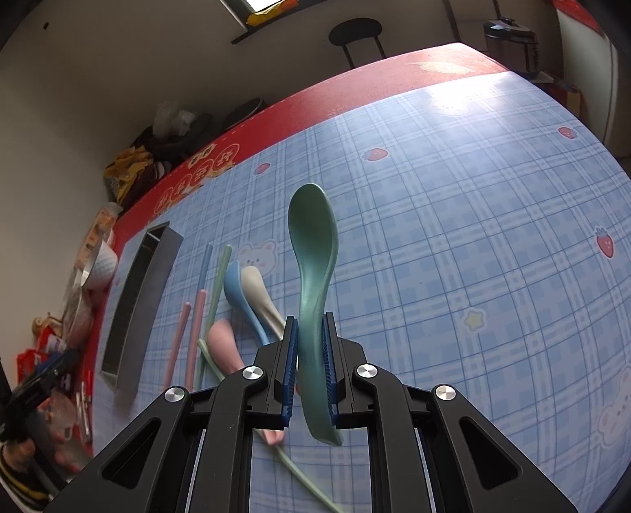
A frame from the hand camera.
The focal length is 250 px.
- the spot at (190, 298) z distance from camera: 0.30 m
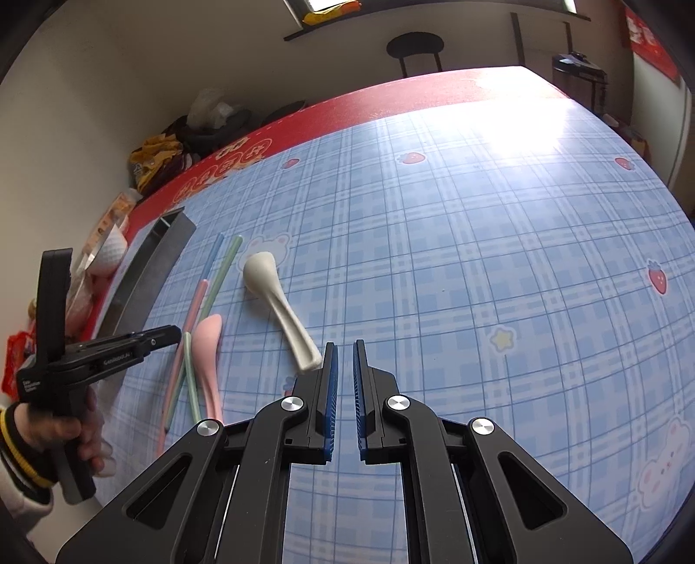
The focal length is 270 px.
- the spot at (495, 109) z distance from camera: 0.26 m
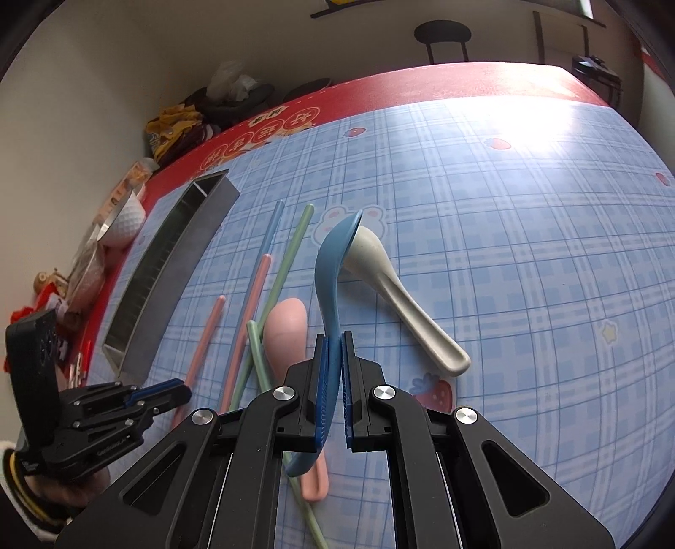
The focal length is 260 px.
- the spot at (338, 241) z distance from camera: 0.12 m
